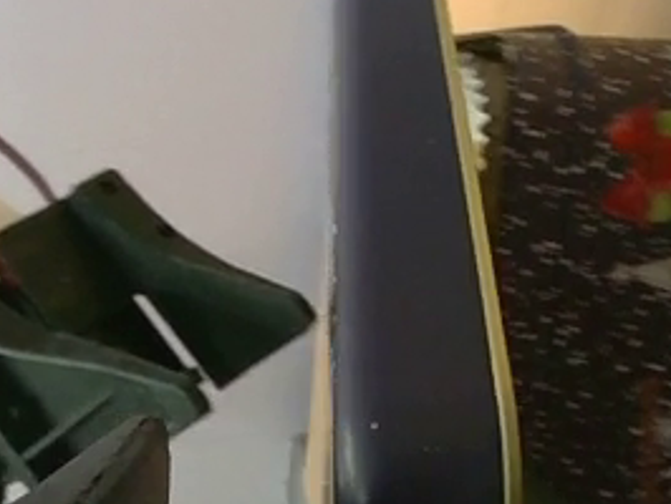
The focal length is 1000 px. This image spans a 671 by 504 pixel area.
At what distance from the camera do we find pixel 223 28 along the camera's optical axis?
70.3cm

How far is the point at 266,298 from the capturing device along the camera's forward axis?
1.180ft

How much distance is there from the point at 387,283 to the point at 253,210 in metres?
0.669

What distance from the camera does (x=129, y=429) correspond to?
133mm

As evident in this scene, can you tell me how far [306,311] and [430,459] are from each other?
0.876 feet

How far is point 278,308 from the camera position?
35.9cm

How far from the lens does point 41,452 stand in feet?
1.132

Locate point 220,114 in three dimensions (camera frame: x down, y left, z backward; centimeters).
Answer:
(-9.9, 8.3, -73.1)

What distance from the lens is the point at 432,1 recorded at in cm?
14.5

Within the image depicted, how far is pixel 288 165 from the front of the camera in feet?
2.480

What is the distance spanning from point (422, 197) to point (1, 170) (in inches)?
26.27

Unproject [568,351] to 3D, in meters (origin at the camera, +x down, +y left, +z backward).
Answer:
(0.020, -0.046, -0.197)

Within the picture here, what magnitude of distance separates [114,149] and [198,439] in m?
0.281

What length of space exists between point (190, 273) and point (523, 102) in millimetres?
208

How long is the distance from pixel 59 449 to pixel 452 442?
0.929 ft

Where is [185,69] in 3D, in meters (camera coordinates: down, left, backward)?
(-0.129, 0.106, -0.713)

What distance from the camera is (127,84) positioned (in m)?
0.713

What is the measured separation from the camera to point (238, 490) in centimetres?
90.4
